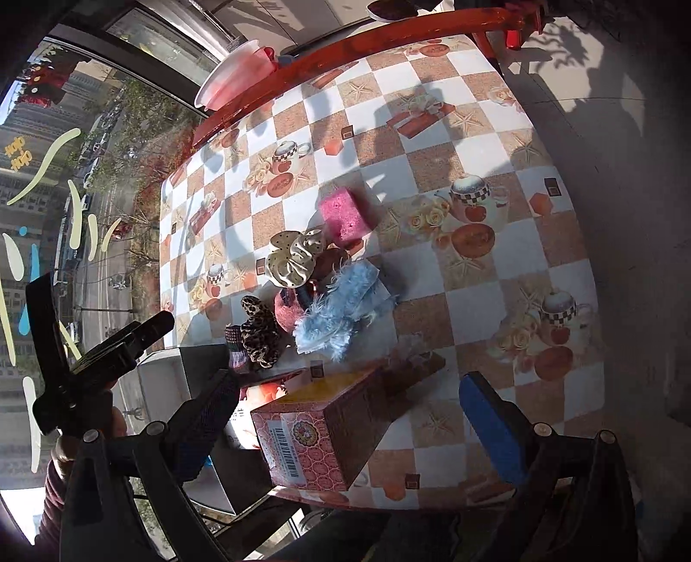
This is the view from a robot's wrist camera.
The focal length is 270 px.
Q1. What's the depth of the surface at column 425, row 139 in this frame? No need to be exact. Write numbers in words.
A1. three hundred seven millimetres

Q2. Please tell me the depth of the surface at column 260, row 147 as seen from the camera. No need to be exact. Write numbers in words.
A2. four hundred seventeen millimetres

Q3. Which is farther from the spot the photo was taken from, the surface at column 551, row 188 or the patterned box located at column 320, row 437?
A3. the surface at column 551, row 188

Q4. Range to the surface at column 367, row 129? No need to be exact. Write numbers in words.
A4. three hundred forty millimetres

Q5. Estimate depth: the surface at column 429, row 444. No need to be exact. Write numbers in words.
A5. two hundred eighty-six millimetres

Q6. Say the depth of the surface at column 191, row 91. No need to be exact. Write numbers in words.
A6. seven hundred eighty millimetres

